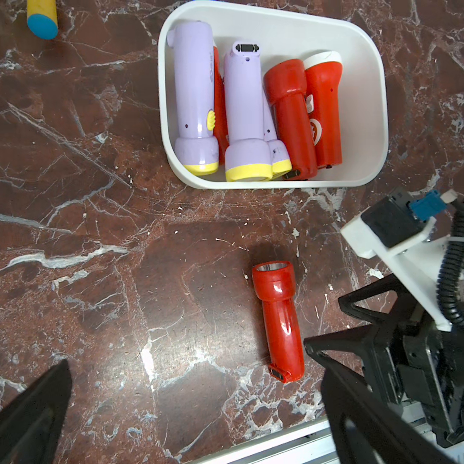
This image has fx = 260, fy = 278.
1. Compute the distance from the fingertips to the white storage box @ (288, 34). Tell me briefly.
323 millimetres in a straight line.
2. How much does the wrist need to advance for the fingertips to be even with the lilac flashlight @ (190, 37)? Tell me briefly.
Close to 204 millimetres.
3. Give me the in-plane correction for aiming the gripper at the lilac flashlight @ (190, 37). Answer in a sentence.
I'd say 4 millimetres to the left and 126 millimetres up.
